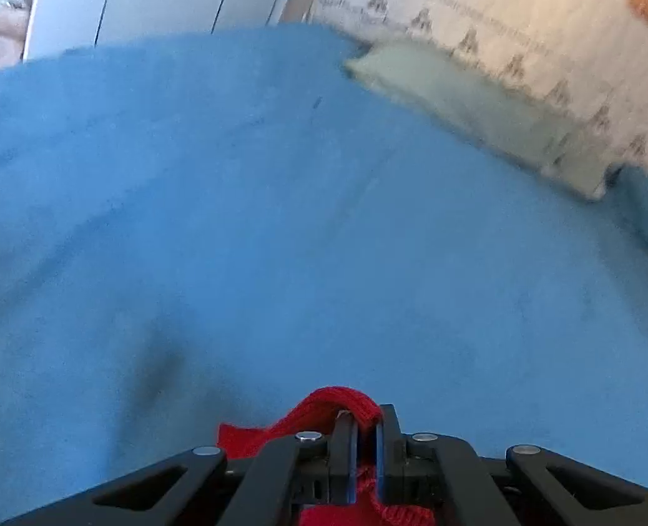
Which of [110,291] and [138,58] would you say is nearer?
[110,291]

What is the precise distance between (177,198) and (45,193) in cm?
11.3

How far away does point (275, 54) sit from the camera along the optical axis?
82.4 centimetres

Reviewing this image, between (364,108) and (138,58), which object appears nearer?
(138,58)

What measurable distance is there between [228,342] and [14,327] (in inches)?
5.20

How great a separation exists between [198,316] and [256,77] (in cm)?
51.9

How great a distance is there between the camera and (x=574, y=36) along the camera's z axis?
3.732 feet

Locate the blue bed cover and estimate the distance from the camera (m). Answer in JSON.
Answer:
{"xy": [251, 254], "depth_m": 0.351}

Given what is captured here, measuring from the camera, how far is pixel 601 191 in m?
0.95

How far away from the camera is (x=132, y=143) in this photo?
414 mm

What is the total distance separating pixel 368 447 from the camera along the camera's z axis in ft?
0.40

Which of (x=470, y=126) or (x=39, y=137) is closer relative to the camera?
(x=39, y=137)

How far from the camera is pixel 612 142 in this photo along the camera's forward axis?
1.22 meters

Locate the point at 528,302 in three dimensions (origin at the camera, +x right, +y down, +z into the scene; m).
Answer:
(0.216, 0.039, 0.459)

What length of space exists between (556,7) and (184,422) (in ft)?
4.79

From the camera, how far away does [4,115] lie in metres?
0.36

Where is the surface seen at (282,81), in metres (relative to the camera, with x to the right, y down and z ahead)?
(-0.072, -0.296, 0.715)

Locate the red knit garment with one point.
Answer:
[335, 404]

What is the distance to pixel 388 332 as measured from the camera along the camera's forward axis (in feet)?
1.11
